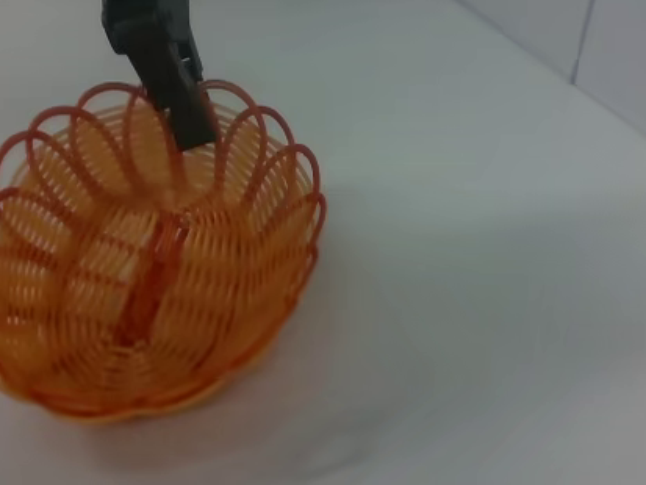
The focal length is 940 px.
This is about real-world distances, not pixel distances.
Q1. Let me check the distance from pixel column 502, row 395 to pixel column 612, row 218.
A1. Approx. 15 cm

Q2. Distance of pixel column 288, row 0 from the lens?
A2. Approx. 70 cm

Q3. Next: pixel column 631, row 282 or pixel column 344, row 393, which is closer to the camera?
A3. Pixel column 344, row 393

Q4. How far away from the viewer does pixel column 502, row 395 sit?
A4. Approx. 38 cm

